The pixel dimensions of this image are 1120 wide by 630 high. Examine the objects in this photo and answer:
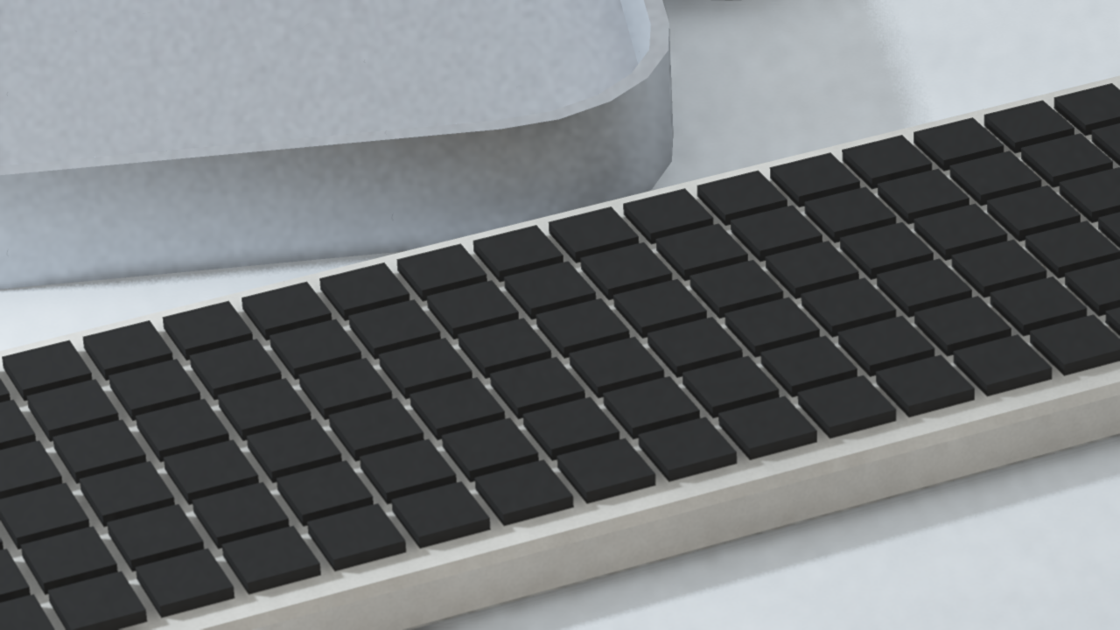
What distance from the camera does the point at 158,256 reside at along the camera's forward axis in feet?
3.573

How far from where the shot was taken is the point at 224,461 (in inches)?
38.84

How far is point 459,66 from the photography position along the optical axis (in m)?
1.171

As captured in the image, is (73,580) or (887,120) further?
(887,120)

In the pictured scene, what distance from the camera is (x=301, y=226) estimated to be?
108.9 centimetres

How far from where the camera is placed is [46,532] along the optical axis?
96.7cm

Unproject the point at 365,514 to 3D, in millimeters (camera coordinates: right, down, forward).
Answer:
(-41, 42, 966)

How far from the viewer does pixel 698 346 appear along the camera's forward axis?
101.9 centimetres

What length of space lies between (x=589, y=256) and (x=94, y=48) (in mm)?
192

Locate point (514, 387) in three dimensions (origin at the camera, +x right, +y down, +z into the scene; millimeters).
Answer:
(-10, 16, 1008)

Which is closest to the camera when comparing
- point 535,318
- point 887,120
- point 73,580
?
point 73,580

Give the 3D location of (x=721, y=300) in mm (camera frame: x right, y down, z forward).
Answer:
(36, -3, 1036)

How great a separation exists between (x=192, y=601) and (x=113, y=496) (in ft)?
0.145

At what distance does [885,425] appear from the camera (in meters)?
0.993

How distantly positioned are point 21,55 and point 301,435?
23.0cm

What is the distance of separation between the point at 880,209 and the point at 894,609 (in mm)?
141

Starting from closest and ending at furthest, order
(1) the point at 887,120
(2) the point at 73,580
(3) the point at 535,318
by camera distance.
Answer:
(2) the point at 73,580, (3) the point at 535,318, (1) the point at 887,120

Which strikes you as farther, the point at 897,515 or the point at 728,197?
the point at 728,197

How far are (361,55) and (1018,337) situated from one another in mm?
234

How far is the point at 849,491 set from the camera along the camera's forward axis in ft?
3.233

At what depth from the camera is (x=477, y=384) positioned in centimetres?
100.9

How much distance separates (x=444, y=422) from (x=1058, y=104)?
0.200 meters
